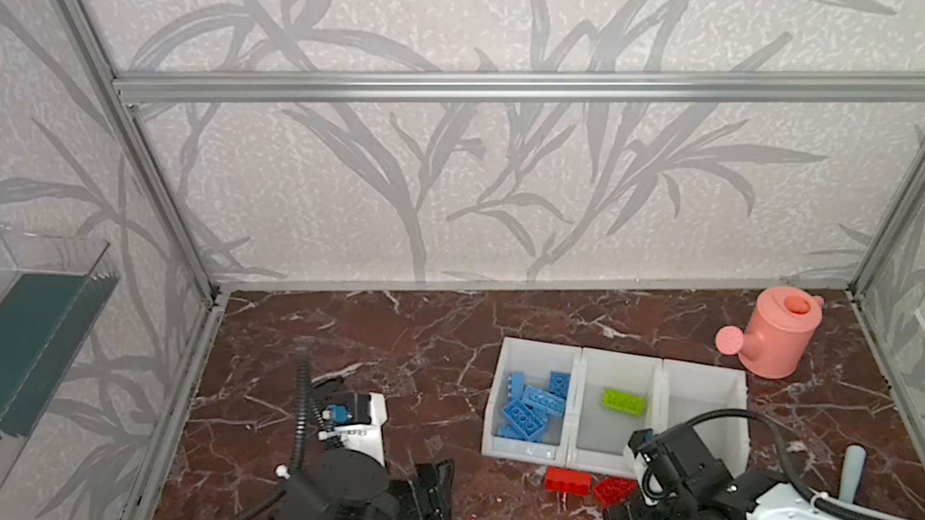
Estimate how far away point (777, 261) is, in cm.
124.7
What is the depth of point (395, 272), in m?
1.251
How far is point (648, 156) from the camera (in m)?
1.076
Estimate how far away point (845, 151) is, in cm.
107.4
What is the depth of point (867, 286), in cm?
124.1
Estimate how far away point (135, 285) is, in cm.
106.1
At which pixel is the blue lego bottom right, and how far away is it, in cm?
(526, 419), 99.5 cm
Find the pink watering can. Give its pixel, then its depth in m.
(775, 343), 1.046 m
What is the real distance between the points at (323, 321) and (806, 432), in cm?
80.3
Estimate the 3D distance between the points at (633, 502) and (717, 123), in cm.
59.1
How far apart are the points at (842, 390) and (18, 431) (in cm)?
108.3
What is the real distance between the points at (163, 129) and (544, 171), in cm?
57.8
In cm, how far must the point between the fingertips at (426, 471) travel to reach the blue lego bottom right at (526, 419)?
30.1
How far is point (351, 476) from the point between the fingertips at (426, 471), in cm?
20.6
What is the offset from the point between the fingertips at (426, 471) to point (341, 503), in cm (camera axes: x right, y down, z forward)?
-3.5, -1.7, -22.3
